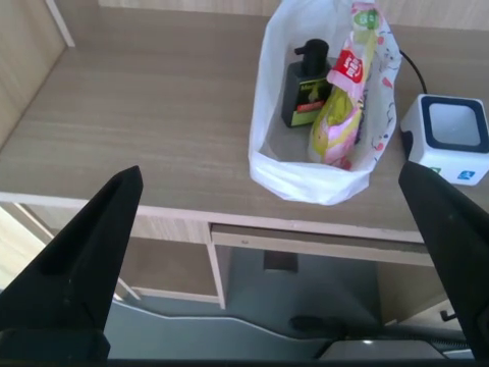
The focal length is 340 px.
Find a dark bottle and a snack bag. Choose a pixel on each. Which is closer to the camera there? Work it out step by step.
Dark bottle: pixel (307, 91), depth ≈ 45.1 cm
Snack bag: pixel (334, 130), depth ≈ 37.9 cm
Compare the depths: 37.9 < 45.1
Answer: snack bag
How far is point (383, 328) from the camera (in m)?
0.998
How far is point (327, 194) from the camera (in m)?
0.398
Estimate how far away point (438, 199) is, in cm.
10.5
